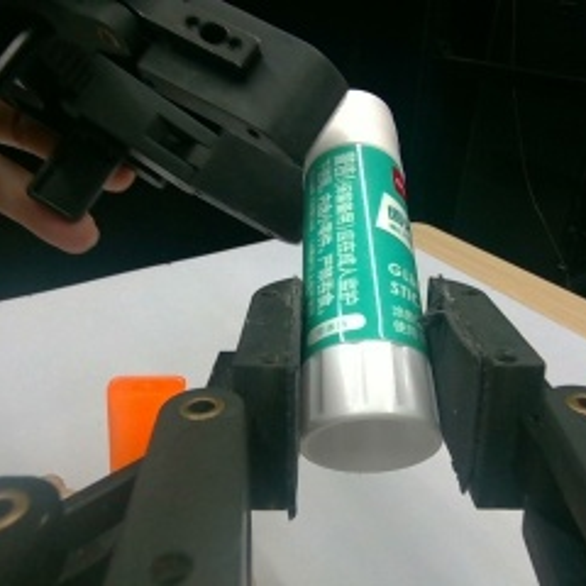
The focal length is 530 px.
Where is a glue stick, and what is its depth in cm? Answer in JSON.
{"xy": [367, 396], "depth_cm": 7.7}
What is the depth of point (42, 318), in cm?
42.7
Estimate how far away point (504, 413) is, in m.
0.071
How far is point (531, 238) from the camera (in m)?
1.584
